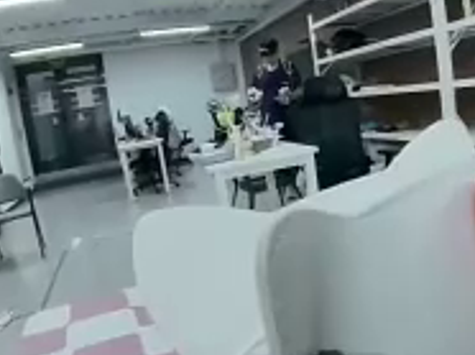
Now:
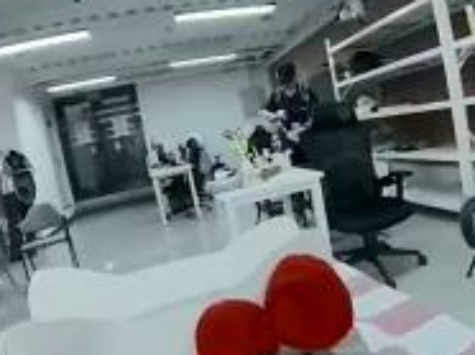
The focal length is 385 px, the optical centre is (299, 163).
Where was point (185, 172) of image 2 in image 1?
[154, 146]
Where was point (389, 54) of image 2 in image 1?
[374, 34]
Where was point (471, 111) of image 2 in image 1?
[459, 94]
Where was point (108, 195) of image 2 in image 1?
[71, 168]
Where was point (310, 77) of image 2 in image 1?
[289, 53]
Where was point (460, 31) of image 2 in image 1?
[454, 14]
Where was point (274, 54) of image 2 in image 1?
[247, 29]
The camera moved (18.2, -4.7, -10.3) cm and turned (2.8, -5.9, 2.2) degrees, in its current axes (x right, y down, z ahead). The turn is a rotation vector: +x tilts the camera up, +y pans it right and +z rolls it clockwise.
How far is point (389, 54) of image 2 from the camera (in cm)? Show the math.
In image 1: (374, 34)
Lens distortion: too large to triangulate
Depth ≈ 450.6 cm
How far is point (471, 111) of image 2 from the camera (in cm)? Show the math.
In image 1: (459, 94)
Lens distortion: too large to triangulate
Depth ≈ 346.5 cm
